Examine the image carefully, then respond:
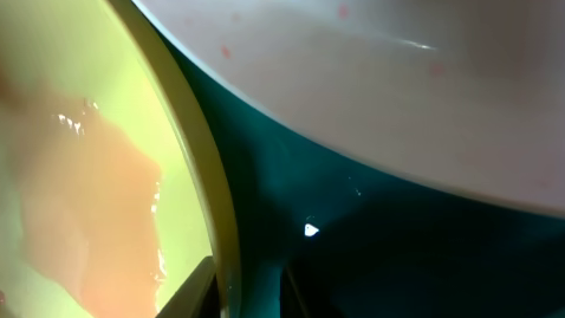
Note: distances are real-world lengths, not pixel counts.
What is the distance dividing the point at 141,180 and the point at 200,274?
4.0 cm

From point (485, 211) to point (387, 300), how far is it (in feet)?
0.101

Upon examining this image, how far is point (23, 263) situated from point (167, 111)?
4.85 inches

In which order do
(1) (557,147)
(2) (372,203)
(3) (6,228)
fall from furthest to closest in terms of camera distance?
(3) (6,228), (2) (372,203), (1) (557,147)

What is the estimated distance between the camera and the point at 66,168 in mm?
124

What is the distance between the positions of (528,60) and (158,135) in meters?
0.082

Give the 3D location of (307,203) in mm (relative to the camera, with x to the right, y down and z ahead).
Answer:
(6, 10, 90)

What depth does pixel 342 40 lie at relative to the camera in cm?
7.3

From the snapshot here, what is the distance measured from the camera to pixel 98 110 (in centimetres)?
11.0

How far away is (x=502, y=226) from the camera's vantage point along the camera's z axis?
0.074 m

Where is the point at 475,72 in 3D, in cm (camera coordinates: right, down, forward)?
(3.3, -1.5, 6.7)

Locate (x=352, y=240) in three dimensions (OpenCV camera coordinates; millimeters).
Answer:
(16, 18, 89)

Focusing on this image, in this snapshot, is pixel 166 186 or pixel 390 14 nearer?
pixel 390 14

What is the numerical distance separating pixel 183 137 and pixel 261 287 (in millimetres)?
45

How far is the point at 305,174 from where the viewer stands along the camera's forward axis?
0.288ft

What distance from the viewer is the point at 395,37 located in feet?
0.233

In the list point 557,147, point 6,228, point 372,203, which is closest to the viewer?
point 557,147

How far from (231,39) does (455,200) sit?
53 mm

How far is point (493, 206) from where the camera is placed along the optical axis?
0.074 metres

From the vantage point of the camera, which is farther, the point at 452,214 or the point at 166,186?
the point at 166,186

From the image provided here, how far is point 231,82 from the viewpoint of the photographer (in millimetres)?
69

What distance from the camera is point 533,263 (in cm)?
7.4

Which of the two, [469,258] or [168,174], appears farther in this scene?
[168,174]
